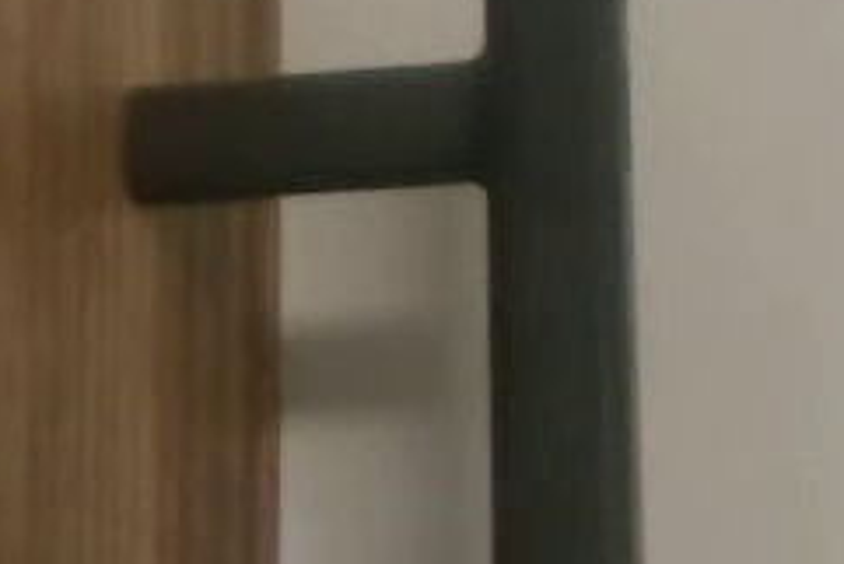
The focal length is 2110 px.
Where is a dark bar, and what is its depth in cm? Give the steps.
Pixel: (397, 127)
Opposite edges: (127, 148), (473, 122)
Apparent size = √((473 − 127)² + (148 − 122)²) = 347 px
True size ≈ 3.9 cm
Distance = focal length × true size / apparent size = 2110 × 3.9 / 347 = 23.7 cm
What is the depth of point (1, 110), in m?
0.201
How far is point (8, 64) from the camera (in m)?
0.204
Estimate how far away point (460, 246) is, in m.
0.298
